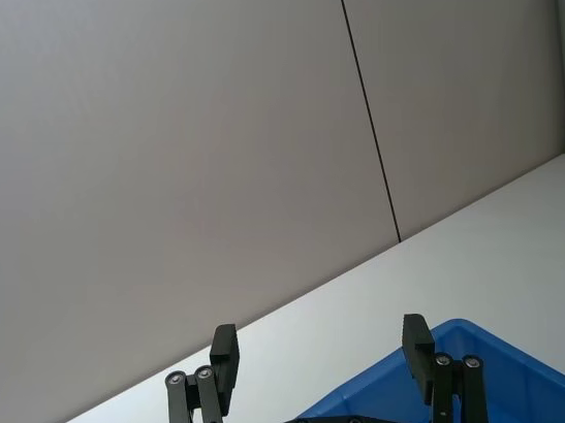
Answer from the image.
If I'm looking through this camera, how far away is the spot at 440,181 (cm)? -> 66 centimeters.
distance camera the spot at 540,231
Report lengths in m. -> 0.56 meters.
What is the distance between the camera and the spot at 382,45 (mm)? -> 572 millimeters.
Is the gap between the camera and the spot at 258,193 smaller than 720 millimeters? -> Yes.
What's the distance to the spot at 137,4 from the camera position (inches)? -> 17 inches.
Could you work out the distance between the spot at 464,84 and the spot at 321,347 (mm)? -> 474 millimeters.
